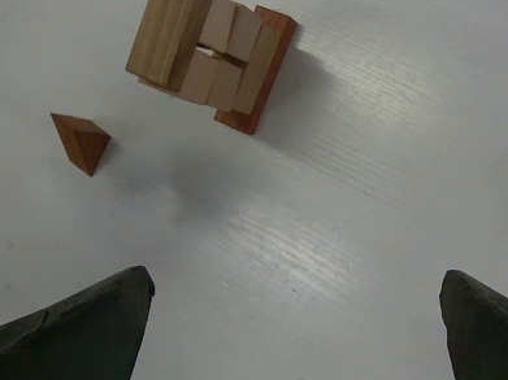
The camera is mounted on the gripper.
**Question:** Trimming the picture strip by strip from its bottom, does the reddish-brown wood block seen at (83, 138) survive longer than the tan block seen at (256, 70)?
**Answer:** no

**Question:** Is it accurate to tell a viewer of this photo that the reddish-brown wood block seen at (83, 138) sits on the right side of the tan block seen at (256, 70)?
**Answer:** no

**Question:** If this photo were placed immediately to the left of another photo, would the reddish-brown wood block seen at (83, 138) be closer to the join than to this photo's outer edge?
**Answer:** no

